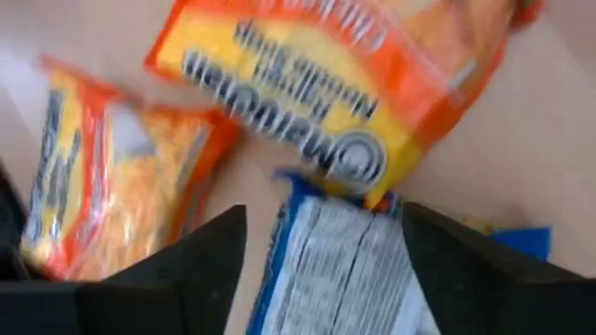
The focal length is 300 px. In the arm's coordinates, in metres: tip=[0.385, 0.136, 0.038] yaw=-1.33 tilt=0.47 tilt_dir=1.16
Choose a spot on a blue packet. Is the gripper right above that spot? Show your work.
Blue packet: at (340, 265)
Spot straight below the gripper: (335, 211)
Error right in the image ≈ 0.003 m
Error up in the image ≈ -0.021 m
Image right, in the arm's axes = (cos(yaw), sin(yaw)) = (cos(-1.33), sin(-1.33)) = (0.238, -0.971)
Image up, in the arm's axes = (-sin(yaw), cos(yaw)) = (0.971, 0.238)
Move = error right × image right + error up × image up = 0.003 × (0.238, -0.971) + (-0.021) × (0.971, 0.238) = (-0.020, -0.008) m
Target = tip + move = (0.385, 0.136) + (-0.020, -0.008) = (0.365, 0.128) m
Distance to move = √((-0.020)² + (-0.008)²) = 0.022 m
Lined up (within 0.02 m)? 0.022 ≥ 0.02, so no
